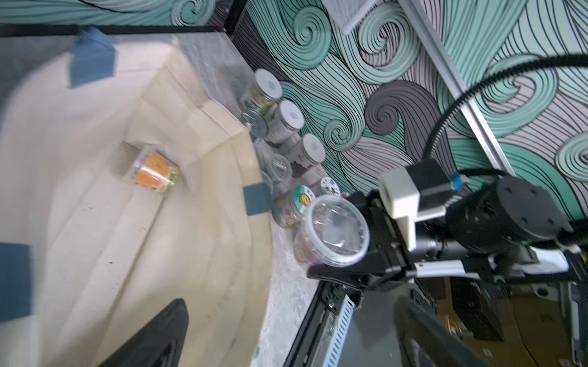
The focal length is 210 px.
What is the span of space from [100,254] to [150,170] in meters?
0.130

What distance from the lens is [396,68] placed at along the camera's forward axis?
561 mm

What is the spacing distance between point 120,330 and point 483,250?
46.1 centimetres

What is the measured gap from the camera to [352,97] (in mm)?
647

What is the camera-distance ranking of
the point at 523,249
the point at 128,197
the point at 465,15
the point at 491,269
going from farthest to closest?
the point at 465,15
the point at 128,197
the point at 491,269
the point at 523,249

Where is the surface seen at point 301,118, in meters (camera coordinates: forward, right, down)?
(0.579, 0.031, -0.180)

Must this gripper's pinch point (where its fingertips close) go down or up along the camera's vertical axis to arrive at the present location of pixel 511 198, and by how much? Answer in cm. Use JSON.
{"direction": "up", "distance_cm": 4.1}

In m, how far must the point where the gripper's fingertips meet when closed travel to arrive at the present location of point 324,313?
0.475

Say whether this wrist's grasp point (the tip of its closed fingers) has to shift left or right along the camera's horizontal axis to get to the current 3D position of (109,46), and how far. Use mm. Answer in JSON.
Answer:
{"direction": "left", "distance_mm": 154}

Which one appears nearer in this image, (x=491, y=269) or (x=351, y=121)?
(x=491, y=269)

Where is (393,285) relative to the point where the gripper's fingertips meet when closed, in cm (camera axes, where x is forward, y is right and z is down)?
(14.0, 11.8, 5.5)

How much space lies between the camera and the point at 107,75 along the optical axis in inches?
7.53

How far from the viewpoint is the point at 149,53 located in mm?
206

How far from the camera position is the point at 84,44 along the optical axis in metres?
0.161

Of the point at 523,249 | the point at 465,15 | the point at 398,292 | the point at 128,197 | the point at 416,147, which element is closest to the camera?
the point at 523,249

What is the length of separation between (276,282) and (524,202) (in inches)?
15.99

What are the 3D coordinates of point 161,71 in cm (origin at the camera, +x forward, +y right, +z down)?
(23.0, -14.4, -12.1)

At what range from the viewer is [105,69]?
0.605ft

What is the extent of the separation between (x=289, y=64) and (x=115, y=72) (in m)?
0.589

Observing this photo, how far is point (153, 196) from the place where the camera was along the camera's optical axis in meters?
0.366

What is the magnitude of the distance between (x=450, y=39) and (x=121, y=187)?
2.440 feet

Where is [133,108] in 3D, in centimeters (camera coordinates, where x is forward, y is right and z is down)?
(27.3, -20.8, -9.8)

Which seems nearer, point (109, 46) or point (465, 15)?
point (109, 46)

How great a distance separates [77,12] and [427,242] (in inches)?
27.12

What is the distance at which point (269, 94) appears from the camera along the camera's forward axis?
0.528m

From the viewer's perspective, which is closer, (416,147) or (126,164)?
(126,164)

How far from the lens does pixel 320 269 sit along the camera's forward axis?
0.750 feet
